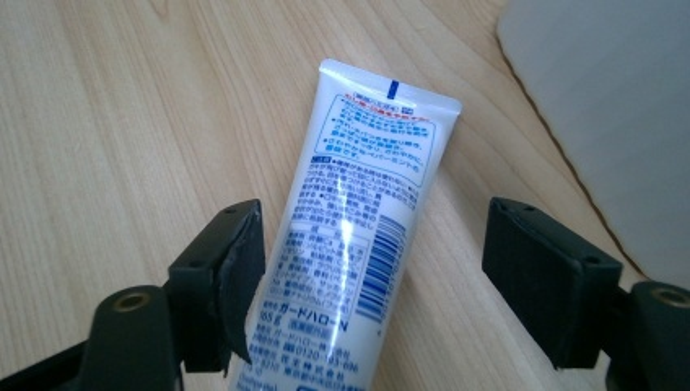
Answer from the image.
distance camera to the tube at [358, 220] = 11.1cm
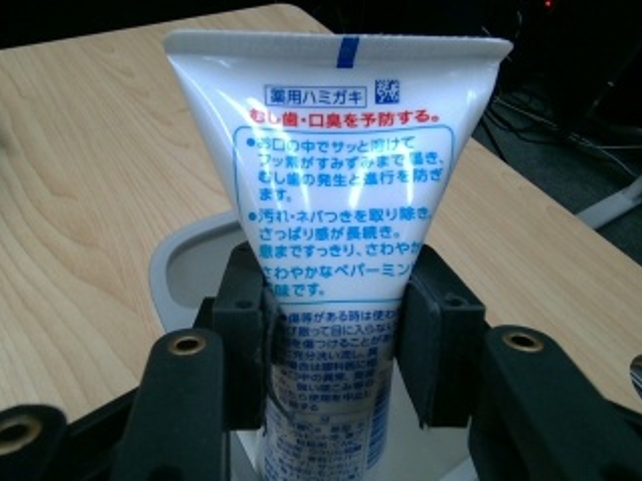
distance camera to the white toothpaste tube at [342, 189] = 7.8cm
